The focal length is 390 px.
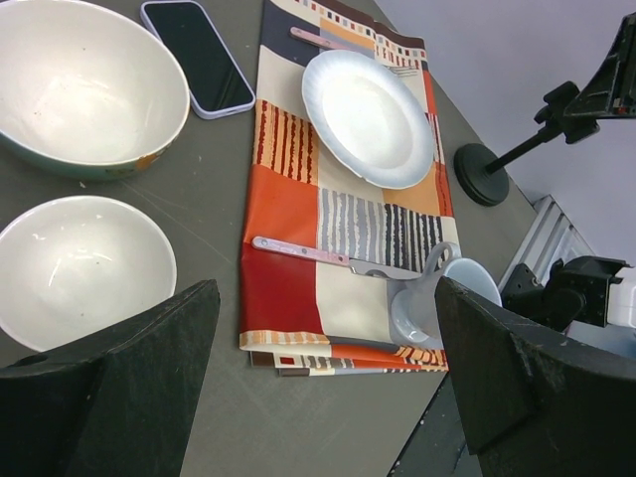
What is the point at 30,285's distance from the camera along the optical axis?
273 millimetres

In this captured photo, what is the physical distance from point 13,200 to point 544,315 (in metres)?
0.58

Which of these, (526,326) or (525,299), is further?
(525,299)

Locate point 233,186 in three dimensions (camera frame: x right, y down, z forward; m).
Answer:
(-0.096, -0.057, 0.416)

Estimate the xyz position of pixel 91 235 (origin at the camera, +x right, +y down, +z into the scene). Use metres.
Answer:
(-0.182, -0.003, 0.303)

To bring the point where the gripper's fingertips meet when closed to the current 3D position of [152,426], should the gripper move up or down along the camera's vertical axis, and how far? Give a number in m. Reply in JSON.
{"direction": "down", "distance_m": 0.027}

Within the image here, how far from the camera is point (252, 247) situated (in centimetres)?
39.6

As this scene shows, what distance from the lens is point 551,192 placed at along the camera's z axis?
0.74 metres

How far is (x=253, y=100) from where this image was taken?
0.45 m

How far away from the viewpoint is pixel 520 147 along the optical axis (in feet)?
1.89

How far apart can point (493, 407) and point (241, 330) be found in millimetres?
288

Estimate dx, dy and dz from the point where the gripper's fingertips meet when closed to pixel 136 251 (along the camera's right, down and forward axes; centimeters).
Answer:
(-15.1, -0.9, 16.1)

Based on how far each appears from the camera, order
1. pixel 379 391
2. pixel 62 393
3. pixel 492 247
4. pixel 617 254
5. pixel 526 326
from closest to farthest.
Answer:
pixel 62 393 → pixel 526 326 → pixel 379 391 → pixel 492 247 → pixel 617 254

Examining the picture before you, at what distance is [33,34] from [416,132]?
0.44 m

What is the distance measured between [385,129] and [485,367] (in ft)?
1.58

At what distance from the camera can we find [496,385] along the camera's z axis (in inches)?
3.74

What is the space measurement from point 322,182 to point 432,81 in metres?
0.36

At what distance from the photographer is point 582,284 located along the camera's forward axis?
45.4 cm

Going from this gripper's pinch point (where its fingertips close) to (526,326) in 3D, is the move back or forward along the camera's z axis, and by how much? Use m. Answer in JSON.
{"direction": "back", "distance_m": 0.054}

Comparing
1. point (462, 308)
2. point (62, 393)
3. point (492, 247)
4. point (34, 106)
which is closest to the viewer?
point (62, 393)

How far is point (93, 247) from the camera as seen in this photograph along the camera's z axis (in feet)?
1.01

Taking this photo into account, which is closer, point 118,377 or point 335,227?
point 118,377

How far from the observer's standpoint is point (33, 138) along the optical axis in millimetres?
319

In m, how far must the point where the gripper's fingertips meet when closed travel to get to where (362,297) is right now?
0.30

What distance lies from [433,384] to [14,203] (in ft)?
1.50

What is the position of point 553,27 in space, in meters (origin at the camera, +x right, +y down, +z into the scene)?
(0.359, -0.331, 0.599)

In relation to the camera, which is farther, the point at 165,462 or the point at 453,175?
the point at 453,175
